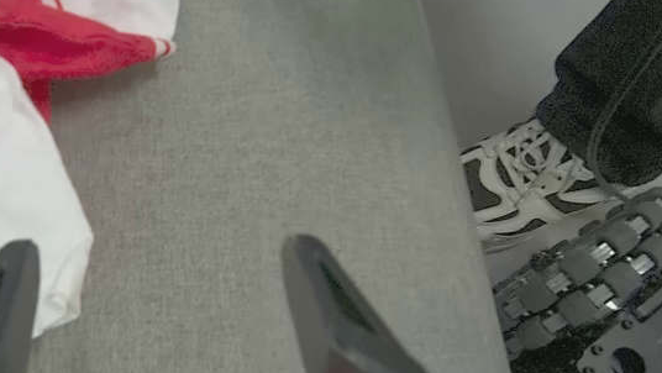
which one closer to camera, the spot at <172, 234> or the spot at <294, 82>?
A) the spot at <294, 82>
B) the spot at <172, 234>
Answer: B
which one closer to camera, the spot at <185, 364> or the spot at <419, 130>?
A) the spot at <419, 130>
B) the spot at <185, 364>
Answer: B
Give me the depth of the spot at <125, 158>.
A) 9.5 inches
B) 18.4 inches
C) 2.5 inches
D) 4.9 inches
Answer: A
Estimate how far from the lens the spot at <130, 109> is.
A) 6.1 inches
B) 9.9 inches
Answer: B
